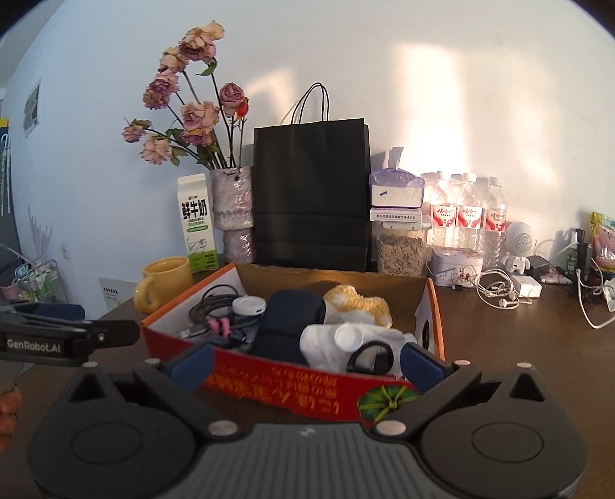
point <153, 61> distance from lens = 662 millimeters
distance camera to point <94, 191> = 945 millimeters
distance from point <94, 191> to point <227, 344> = 1151 millimeters
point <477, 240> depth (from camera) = 565 millimeters
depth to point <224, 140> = 649 millimeters
